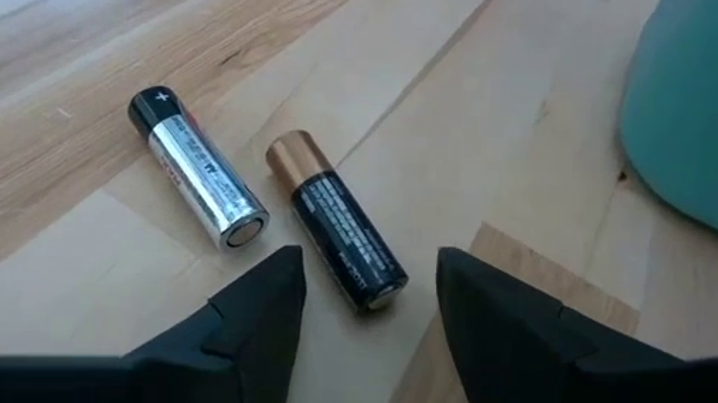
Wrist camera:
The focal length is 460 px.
- If you average the pixel positions of the silver battery at pixel column 196, row 166 and the dark battery at pixel column 334, row 221, is the result to the right or left of the dark battery at pixel column 334, row 221?
- left
- If I stand where the camera is, which way do I move my hand to go from the silver battery at pixel column 196, row 166 to the dark battery at pixel column 334, row 221, right or left?
- right
